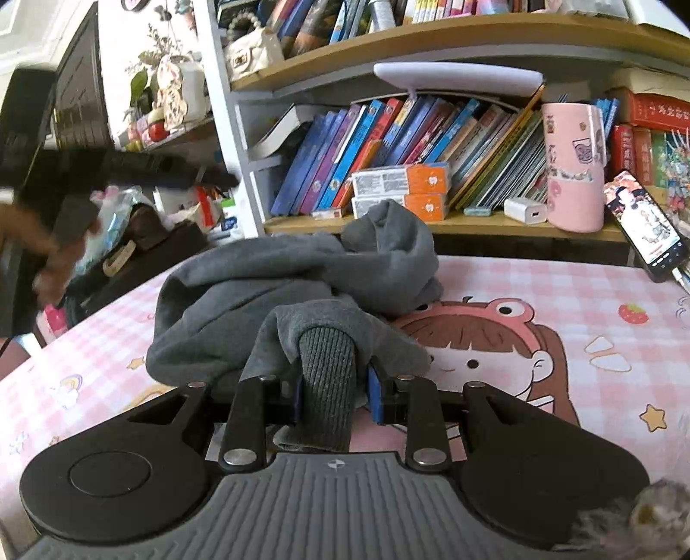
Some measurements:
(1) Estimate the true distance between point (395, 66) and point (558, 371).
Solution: 37.5 centimeters
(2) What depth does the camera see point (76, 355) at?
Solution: 36.2 centimeters
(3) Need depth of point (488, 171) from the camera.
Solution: 42.5 centimeters
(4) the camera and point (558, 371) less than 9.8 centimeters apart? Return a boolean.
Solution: false
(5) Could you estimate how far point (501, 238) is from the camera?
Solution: 42.0 centimeters
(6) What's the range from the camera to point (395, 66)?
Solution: 32.7 centimeters
